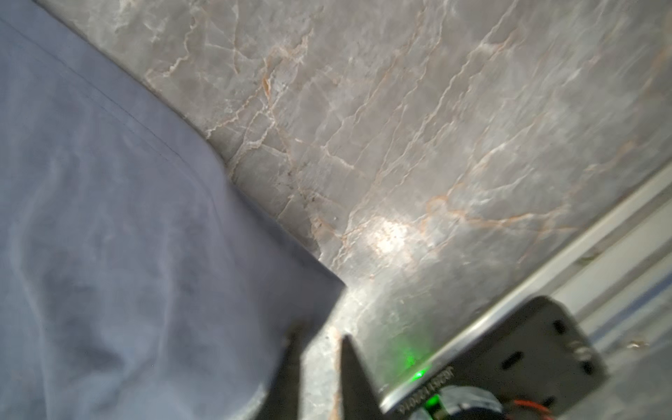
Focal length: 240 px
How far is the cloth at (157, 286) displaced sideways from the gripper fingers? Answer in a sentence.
The lateral move that lines the hand up with the cloth is 9.8 cm to the left.
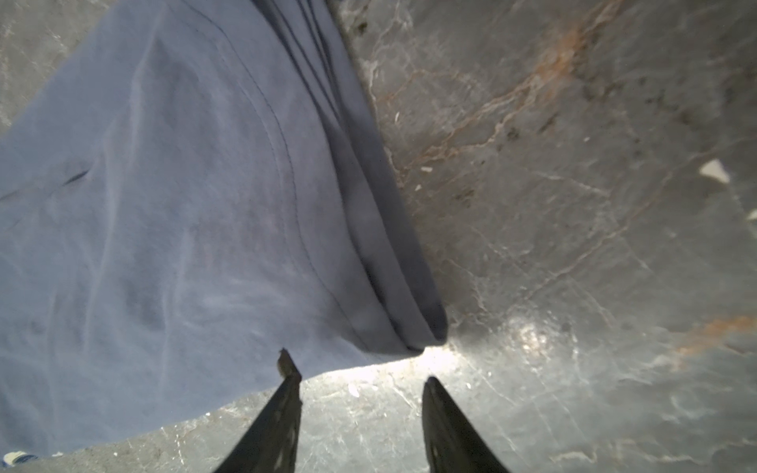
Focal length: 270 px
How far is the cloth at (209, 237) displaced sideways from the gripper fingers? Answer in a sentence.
The lateral move that lines the hand up with the cloth is 6.9 cm to the left.
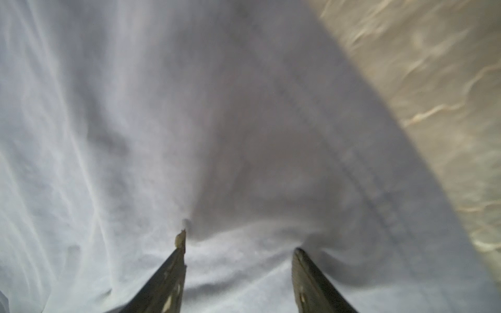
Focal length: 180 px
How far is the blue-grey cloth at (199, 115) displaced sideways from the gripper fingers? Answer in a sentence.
The lateral move that lines the hand up with the blue-grey cloth is 1.9 cm to the left.
